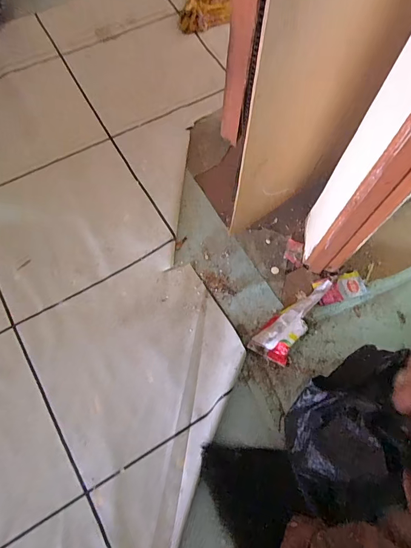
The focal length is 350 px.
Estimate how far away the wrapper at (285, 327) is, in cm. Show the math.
Edge pixels: (326, 278), (276, 363)
True size ≈ 16.8 cm
Apparent size = √((326 - 276)² + (363 - 278)²) = 99 px
Depth = focal length · true size / apparent size = 350 · 16.8 / 99 = 59.4 cm
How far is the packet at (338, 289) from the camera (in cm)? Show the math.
Edge pixels: (312, 290), (361, 277)
True size ≈ 9.0 cm
Apparent size = √((361 - 312)² + (290 - 277)²) = 51 px
Depth = focal length · true size / apparent size = 350 · 9.0 / 51 = 61.8 cm
